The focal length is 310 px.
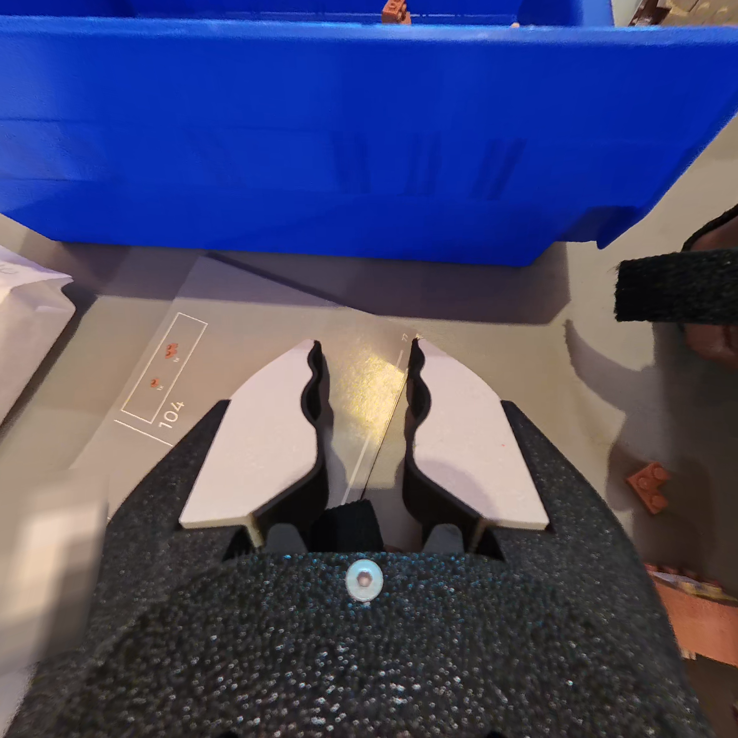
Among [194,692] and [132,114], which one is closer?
[194,692]

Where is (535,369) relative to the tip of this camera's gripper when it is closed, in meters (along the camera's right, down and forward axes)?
(0.081, 0.011, 0.006)

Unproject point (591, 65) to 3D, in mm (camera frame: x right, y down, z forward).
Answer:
(48, -66, 67)

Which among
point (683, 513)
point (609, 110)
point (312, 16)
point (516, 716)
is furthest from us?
point (312, 16)

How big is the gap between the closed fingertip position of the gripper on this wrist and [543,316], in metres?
0.091

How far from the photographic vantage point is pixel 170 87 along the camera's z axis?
81 millimetres

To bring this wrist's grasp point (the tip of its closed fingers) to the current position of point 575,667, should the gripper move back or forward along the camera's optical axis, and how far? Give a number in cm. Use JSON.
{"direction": "back", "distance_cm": 10.2}

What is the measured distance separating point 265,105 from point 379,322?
9.3cm

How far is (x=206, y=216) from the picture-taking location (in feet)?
0.455

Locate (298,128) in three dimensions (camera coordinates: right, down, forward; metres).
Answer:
(-0.020, -0.070, 0.090)

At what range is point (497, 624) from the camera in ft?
0.145

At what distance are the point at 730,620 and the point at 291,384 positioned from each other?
15.4cm

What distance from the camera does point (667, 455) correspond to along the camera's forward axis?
13.7 cm

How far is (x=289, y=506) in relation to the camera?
0.067 m

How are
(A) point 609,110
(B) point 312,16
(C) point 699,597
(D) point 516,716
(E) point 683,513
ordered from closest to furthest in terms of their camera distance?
(D) point 516,716 < (A) point 609,110 < (C) point 699,597 < (E) point 683,513 < (B) point 312,16

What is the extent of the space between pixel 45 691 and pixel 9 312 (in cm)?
16.2

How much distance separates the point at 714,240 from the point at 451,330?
0.345 ft

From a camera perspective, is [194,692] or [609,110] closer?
[194,692]

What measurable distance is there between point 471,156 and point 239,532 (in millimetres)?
117

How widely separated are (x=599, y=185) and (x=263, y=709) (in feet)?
0.486

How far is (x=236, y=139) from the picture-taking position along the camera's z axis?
0.095 metres

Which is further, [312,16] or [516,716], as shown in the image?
[312,16]

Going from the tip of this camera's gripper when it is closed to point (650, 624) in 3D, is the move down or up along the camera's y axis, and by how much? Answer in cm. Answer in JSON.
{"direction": "down", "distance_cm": 5.0}

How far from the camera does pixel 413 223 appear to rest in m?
0.130

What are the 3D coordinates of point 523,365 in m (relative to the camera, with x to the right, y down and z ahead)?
(0.075, -0.002, 0.150)

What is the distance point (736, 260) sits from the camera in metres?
0.086

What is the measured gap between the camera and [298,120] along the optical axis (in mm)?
87
